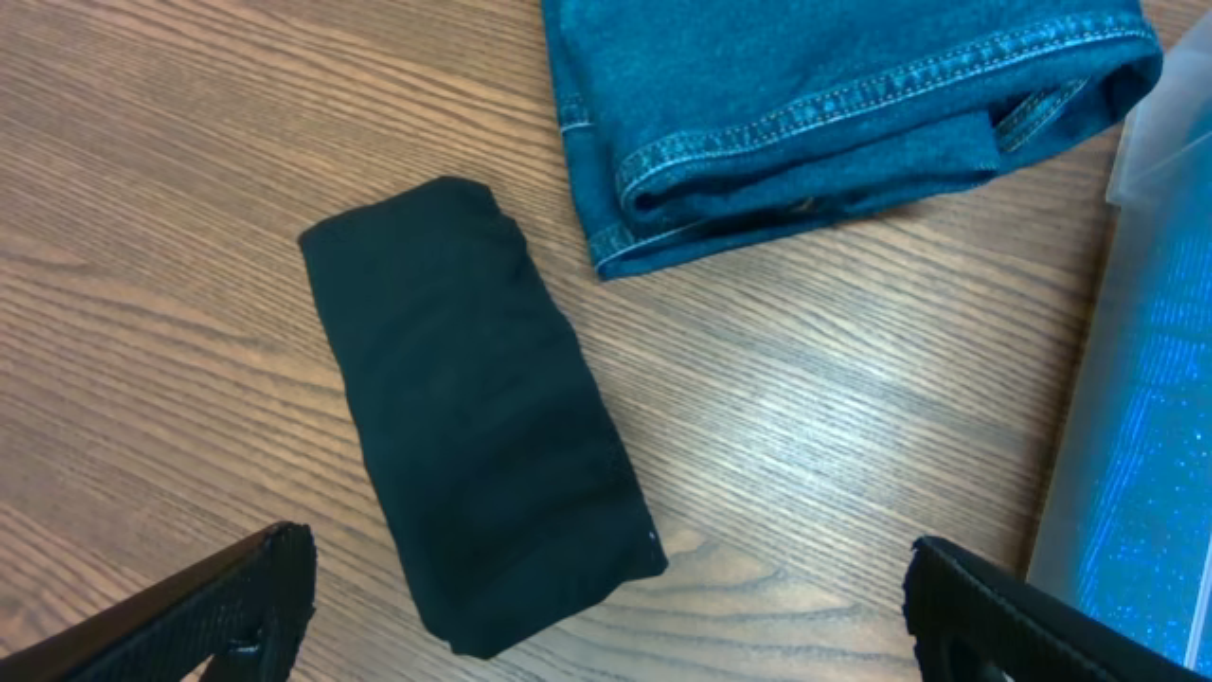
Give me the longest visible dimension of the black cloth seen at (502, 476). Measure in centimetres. 18.6 centimeters
